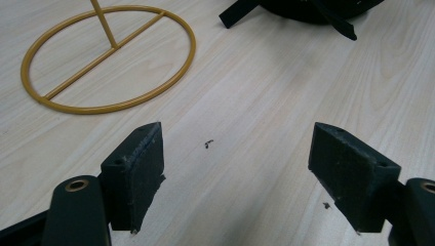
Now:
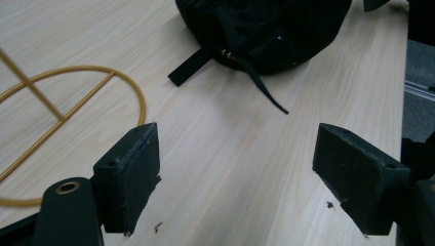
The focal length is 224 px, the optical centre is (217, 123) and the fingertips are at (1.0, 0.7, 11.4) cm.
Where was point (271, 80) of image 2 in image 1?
[325, 29]
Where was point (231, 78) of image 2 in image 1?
[282, 25]
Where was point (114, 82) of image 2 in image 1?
[163, 21]
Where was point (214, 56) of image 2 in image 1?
[262, 4]
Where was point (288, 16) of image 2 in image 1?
out of view
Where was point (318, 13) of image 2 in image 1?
out of view
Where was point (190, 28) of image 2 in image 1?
out of view
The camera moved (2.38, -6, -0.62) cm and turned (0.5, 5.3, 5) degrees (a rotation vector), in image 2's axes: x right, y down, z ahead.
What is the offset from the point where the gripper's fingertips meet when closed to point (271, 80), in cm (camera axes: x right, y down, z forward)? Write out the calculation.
Match in image 1: (325, 29)
Lens distortion: small
Corrected for the turn = (325, 29) rotated by (-0.5, -5.3, -5) degrees = (292, 27)
Disparity in y = 27 − 80 = -53 px
Pixels from centre = 27 − 123 = -96 px
Depth = (focal length × move down − pixels from centre × move ahead) ÷ disparity = (224 × (-6) − (-96) × (-0.62)) ÷ (-53) = (-1344 − 59.52) ÷ (-53) = -1403.52 ÷ (-53) = 26.5 cm
Right of the camera = (x − centre x) × depth ÷ focal length = (271 − 217) × 26.5 ÷ 224 = 6.4 cm
Down from the camera = (y − centre y) × depth ÷ focal length = (80 − 123) × 26.5 ÷ 224 = -5.1 cm
Offset = (right, down, depth) − fingertips = (6.4, -5.1, 26.5) − (1.0, 0.7, 11.4) = (5.4, -5.8, 15.1) cm
If I closed now, would that point be between the fingertips? no
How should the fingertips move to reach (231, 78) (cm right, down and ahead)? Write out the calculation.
Match in image 1: (282, 25)
Lens distortion: small
Corrected for the turn = (282, 25) rotated by (-0.5, -5.3, -5) degrees = (251, 25)
Disparity in y = 25 − 78 = -53 px
Pixels from centre = 25 − 123 = -98 px
Depth = (focal length × move down − pixels from centre × move ahead) ÷ disparity = (224 × (-6) − (-98) × (-0.62)) ÷ (-53) = (-1344 − 60.76) ÷ (-53) = -1404.76 ÷ (-53) = 26.5 cm
Right of the camera = (x − centre x) × depth ÷ focal length = (231 − 217) × 26.5 ÷ 224 = 1.7 cm
Down from the camera = (y − centre y) × depth ÷ focal length = (78 − 123) × 26.5 ÷ 224 = -5.3 cm
Offset = (right, down, depth) − fingertips = (1.7, -5.3, 26.5) − (1.0, 0.7, 11.4) = (0.7, -6.0, 15.1) cm
If I closed now, would that point be between the fingertips? no
